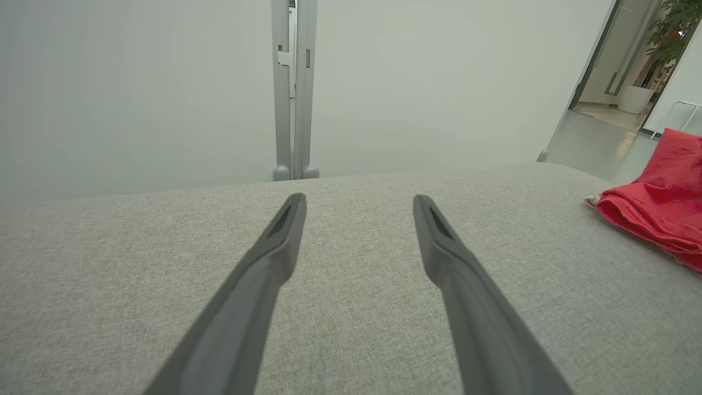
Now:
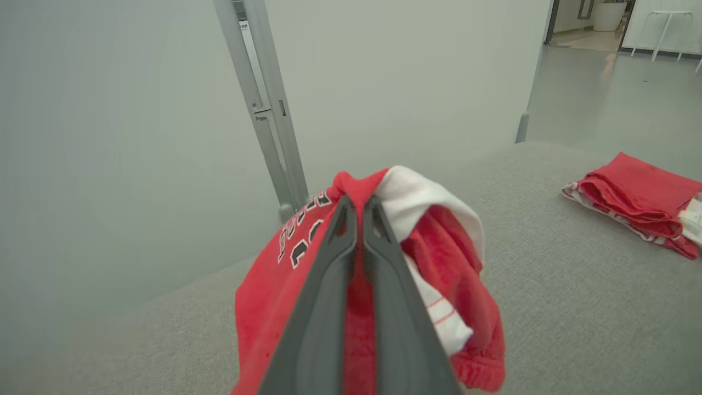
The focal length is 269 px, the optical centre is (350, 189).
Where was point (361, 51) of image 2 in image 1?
[401, 28]
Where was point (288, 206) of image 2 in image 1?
[285, 169]
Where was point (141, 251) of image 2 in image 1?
[116, 168]
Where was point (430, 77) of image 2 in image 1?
[462, 79]
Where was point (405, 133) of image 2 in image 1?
[424, 130]
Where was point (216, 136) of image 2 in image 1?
[232, 68]
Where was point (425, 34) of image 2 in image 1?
[469, 34]
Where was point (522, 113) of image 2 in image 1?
[541, 151]
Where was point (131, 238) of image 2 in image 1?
[110, 150]
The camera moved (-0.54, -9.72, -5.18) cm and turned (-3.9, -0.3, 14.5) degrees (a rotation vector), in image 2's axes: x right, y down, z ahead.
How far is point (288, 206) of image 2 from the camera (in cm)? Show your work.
In image 1: (285, 169)
Lens distortion: small
Corrected for the turn = (285, 169) rotated by (3.9, 0.3, -14.5) degrees = (281, 168)
Disparity in y = 168 − 206 = -38 px
Pixels from centre = 168 − 189 = -21 px
Depth = (focal length × move down − pixels from centre × move ahead) ÷ disparity = (269 × (-9.72) − (-21) × (-5.18)) ÷ (-38) = (-2614.68 − 108.78) ÷ (-38) = -2723.46 ÷ (-38) = 71.7 cm
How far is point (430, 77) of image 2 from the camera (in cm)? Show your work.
In image 1: (462, 79)
Lens distortion: small
Corrected for the turn = (462, 79) rotated by (3.9, 0.3, -14.5) degrees = (433, 31)
Disparity in y = 31 − 77 = -46 px
Pixels from centre = 31 − 189 = -158 px
Depth = (focal length × move down − pixels from centre × move ahead) ÷ disparity = (269 × (-9.72) − (-158) × (-5.18)) ÷ (-46) = (-2614.68 − 818.44) ÷ (-46) = -3433.12 ÷ (-46) = 74.6 cm
